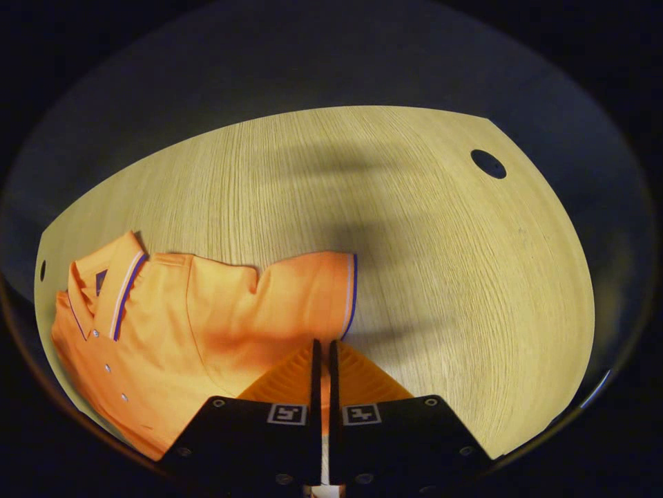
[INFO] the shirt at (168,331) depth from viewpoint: 5.5 inches
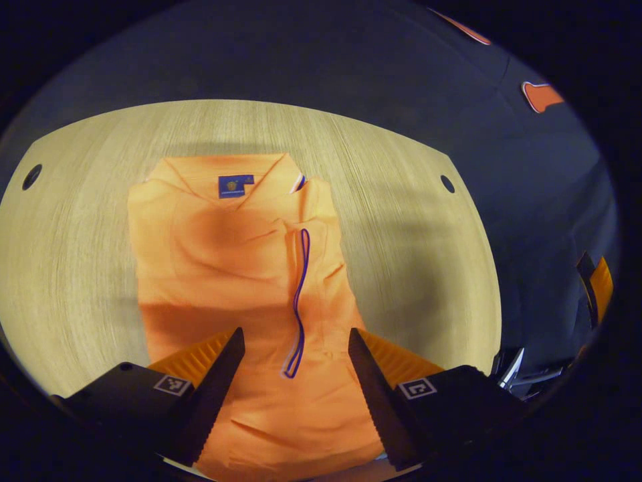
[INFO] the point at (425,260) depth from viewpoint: 11.3 inches
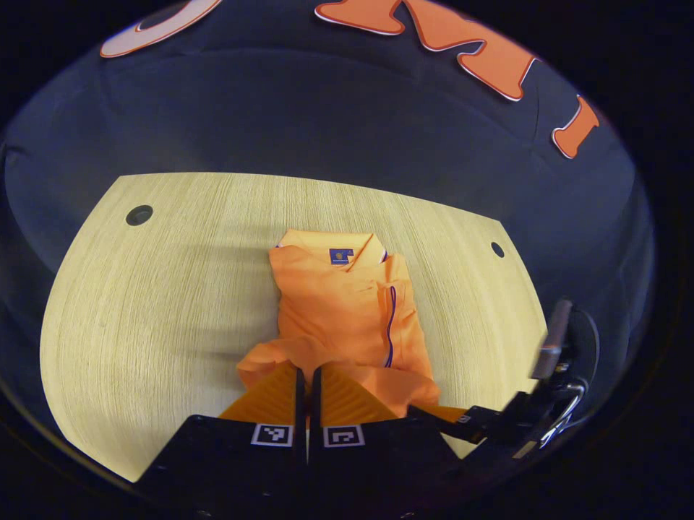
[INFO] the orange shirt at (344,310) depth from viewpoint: 11.7 inches
